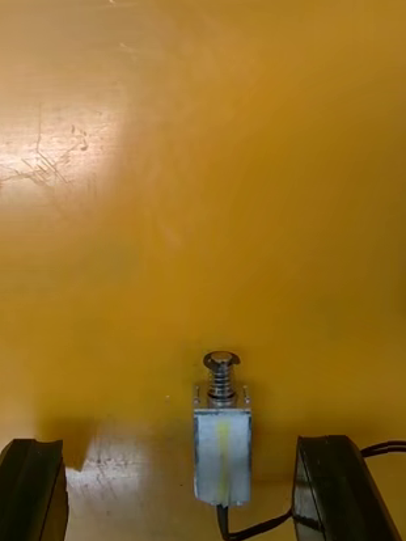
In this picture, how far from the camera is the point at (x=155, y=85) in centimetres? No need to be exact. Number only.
9

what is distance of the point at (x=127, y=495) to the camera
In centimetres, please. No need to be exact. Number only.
12

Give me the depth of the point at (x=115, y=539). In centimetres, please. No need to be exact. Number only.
12

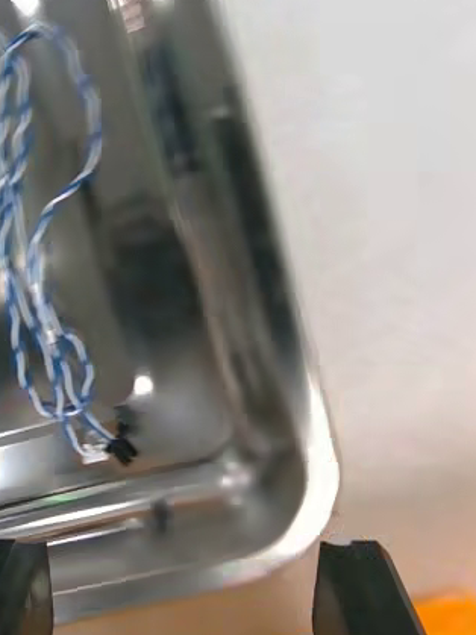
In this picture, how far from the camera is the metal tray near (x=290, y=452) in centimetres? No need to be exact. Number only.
19

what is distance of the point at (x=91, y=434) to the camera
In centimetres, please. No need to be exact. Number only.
21

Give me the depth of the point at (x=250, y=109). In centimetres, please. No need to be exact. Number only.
19

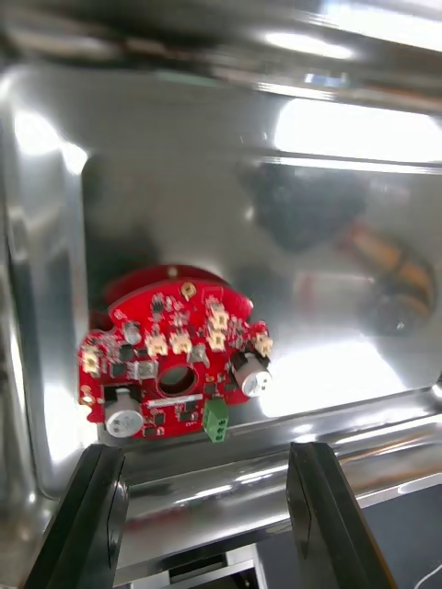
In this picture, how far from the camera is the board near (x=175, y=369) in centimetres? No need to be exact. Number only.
18

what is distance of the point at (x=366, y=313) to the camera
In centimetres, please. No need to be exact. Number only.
22

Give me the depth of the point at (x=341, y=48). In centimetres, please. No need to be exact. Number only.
16

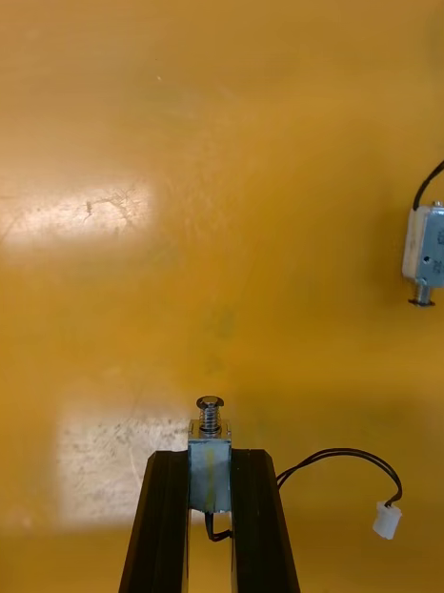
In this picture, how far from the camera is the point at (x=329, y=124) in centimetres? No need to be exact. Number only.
10

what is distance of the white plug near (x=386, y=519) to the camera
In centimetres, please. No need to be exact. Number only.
14

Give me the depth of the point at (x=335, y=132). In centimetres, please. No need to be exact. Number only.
10

